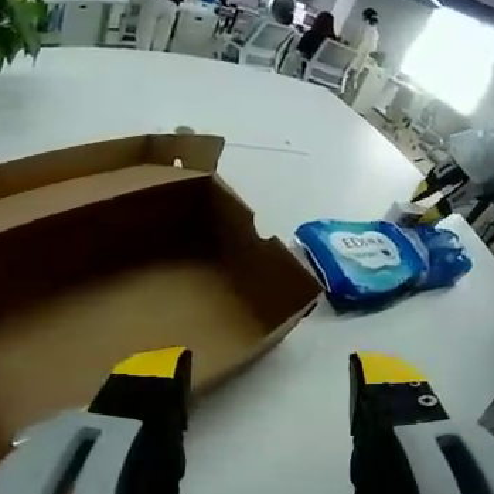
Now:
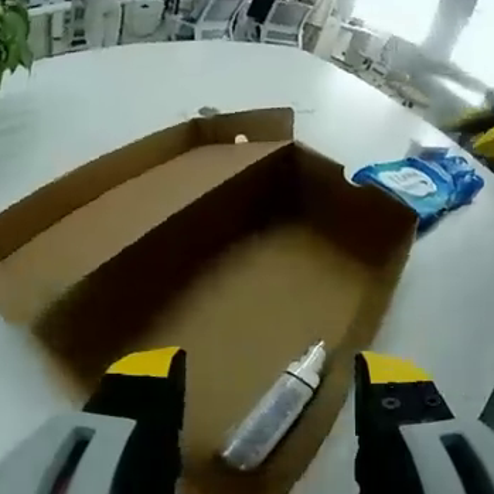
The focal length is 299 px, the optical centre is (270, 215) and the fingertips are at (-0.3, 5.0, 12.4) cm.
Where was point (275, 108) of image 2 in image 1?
[215, 136]
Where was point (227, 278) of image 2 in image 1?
[109, 295]
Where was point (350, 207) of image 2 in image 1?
[255, 260]
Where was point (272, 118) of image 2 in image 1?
[207, 146]
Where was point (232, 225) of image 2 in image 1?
[132, 246]
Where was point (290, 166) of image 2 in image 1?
[208, 201]
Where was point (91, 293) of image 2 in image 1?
out of view
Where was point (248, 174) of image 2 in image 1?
[149, 196]
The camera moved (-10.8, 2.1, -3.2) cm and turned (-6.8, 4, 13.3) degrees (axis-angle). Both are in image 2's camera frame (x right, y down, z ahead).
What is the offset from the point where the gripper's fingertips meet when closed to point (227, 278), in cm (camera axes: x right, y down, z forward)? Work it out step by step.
Match in image 1: (109, 295)
Lens distortion: too large to triangulate
Estimated depth: about 27.1 cm
Right of the camera = (x - centre x) * depth / focal length = (227 - 270) * 27.1 / 299 = -3.9 cm
Down from the camera = (y - centre y) * depth / focal length = (278 - 215) * 27.1 / 299 = 5.7 cm
From the fingertips = (right, down, depth) - fingertips = (-3.9, 5.7, 27.1) - (-0.3, 5.0, 12.4) = (-3.6, 0.7, 14.7) cm
Between the fingers? no
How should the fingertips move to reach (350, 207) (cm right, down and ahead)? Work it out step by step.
Match in image 1: (255, 260)
Lens distortion: small
Without the rotation = (255, 260) rotated by (6.8, -4, -13.3) degrees = (241, 229)
Parallax in x = 241 - 350 = -109 px
Pixels from centre = 241 - 270 = -29 px
Depth = (focal length * move right - pixels from centre * move ahead) / parallax = (299 * (-10.8) - (-29) * (-3.2)) / (-109) = (-3229.2 - 92.8) / (-109) = -3322 / (-109) = 30.5 cm
Right of the camera = (x - centre x) * depth / focal length = (350 - 270) * 30.5 / 299 = 8.2 cm
Down from the camera = (y - centre y) * depth / focal length = (207 - 215) * 30.5 / 299 = -0.8 cm
From the fingertips = (right, down, depth) - fingertips = (8.2, -0.8, 30.5) - (-0.3, 5.0, 12.4) = (8.5, -5.8, 18.1) cm
Between the fingers? no
